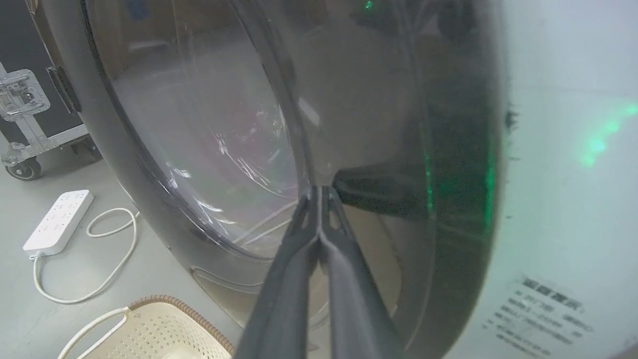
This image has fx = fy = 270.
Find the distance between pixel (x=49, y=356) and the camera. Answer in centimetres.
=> About 49.5 centimetres
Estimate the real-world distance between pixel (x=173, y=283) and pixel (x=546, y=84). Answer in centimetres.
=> About 74.6 centimetres
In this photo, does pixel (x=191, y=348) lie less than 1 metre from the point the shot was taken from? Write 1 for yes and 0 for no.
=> 1
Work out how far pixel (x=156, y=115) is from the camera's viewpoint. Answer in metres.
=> About 0.339 metres
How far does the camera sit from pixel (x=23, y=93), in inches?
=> About 28.8 inches
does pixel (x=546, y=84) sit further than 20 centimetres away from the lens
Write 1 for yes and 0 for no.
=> 0
